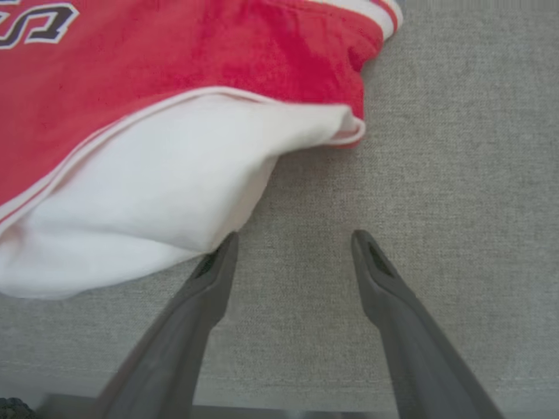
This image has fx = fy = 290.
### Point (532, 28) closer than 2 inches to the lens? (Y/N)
N

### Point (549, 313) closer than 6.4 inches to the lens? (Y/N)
Y

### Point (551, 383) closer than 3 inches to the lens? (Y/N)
N

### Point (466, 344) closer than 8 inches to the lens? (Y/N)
Y

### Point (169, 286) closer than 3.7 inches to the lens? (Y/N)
N

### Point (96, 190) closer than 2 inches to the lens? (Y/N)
N

